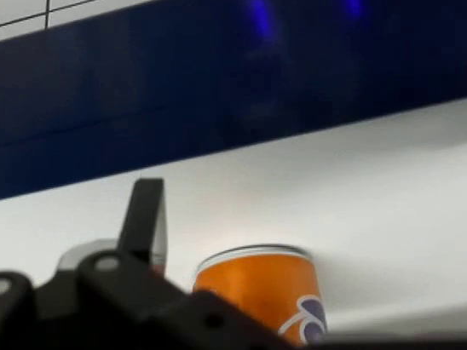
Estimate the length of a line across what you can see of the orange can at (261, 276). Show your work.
Real span ≈ 5.2 cm
Endpoints: (217, 253), (324, 310)
Span in the image = √((324 − 217)² + (310 − 253)²) = 121 px
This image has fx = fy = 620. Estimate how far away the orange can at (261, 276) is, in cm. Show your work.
Distance = focal length × real span / span in the image = 620 × 5.2 / 121 = 26.6 cm
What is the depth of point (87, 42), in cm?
23.4
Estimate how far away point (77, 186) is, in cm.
20.3
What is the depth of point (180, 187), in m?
0.212
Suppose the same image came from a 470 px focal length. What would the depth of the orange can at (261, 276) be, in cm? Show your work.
Distance = focal length × real span / span in the image = 470 × 5.2 / 121 = 20.2 cm
